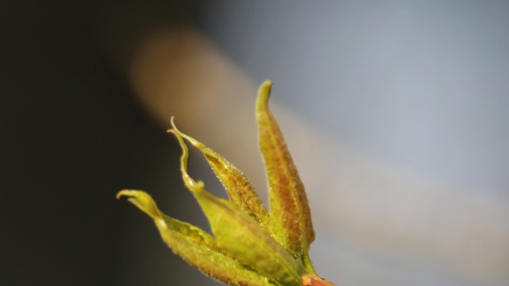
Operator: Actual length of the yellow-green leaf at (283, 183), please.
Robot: Estimated 21 mm.
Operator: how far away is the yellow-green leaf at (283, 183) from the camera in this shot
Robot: It's 96 mm away.
